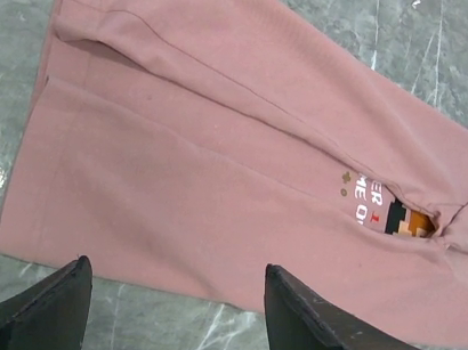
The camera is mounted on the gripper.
The gripper tips — how far from the dusty salmon-pink short-sleeved cloth t-shirt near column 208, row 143, in cm?
20.5 cm
